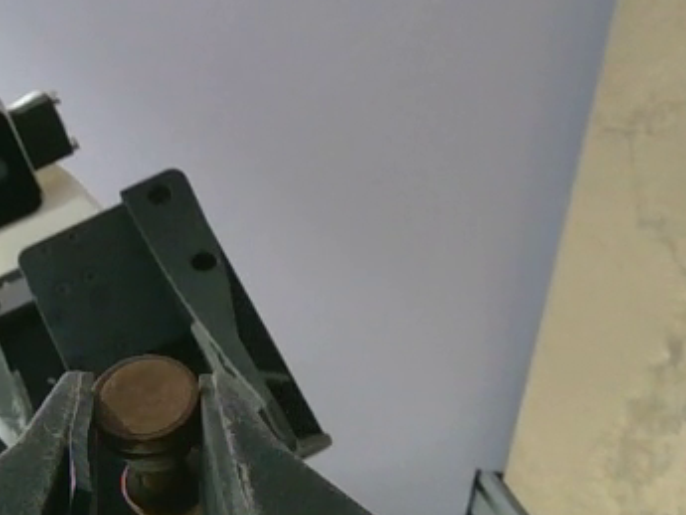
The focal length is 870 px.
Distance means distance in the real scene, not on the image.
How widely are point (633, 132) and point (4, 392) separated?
499 mm

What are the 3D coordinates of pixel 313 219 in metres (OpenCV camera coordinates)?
(-0.026, -0.030, 0.698)

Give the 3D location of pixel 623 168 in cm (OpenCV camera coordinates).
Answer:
(18.0, -5.8, 62.5)

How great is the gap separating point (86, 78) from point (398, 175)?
25.5 cm

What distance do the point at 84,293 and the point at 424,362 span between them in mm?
494

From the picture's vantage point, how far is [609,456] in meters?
0.578

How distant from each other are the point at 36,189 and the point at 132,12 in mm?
403

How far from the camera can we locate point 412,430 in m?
0.742

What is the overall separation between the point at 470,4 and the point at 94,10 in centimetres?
28.2

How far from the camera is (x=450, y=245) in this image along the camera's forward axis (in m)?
0.717

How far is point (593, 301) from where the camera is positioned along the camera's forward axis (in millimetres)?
636

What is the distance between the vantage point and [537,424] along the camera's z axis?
2.252 ft

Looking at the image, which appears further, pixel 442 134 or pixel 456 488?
pixel 456 488

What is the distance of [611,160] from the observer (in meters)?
0.644

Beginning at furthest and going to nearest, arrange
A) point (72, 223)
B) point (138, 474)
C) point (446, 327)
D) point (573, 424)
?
point (446, 327) > point (573, 424) > point (72, 223) > point (138, 474)

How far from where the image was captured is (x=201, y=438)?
128mm

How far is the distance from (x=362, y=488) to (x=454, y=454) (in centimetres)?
8.1

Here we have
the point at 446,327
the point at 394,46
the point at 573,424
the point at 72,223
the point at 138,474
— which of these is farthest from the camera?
the point at 446,327

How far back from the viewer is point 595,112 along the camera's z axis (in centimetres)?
67.9

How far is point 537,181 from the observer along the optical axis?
71.4 centimetres

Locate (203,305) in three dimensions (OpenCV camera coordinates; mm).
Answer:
(-39, 13, 237)

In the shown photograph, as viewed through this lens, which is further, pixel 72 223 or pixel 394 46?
pixel 394 46

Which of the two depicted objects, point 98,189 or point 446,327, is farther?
point 446,327
